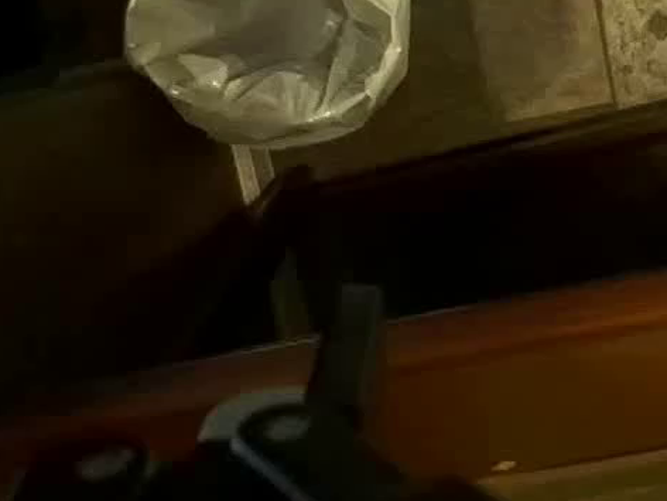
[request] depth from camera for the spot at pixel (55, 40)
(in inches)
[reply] About 48.8 inches from the camera.
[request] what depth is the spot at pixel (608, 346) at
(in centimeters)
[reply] The camera is 52.2 centimeters from the spot at pixel (608, 346).
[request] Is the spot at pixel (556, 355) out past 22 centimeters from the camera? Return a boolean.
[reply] True
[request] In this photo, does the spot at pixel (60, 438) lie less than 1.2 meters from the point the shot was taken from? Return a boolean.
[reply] True
